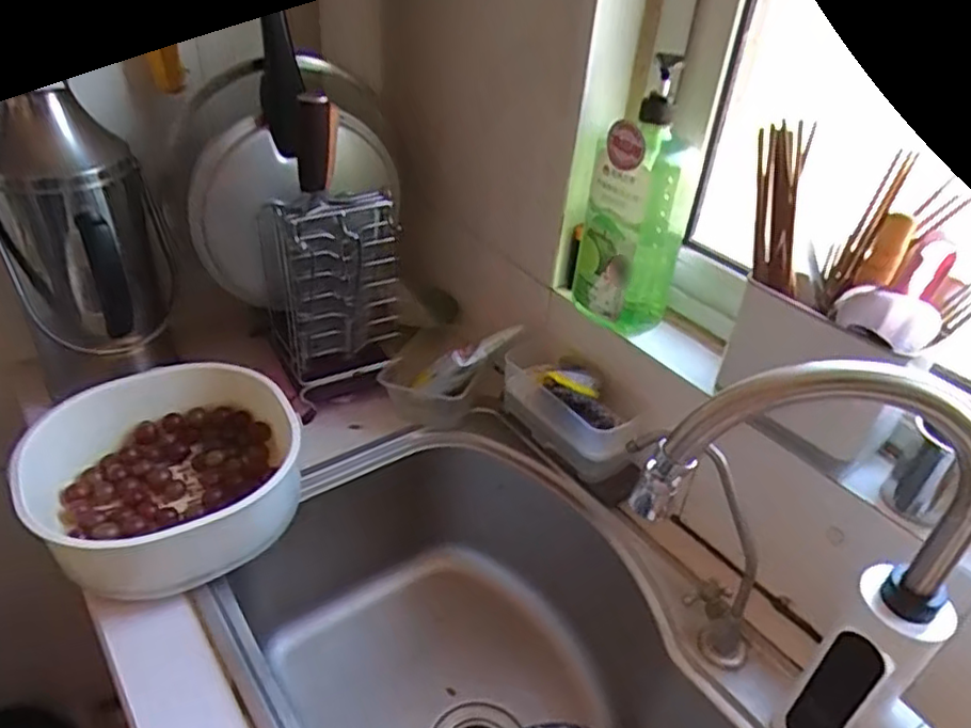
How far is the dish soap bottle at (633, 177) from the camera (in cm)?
72.8
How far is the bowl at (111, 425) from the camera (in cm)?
70.5
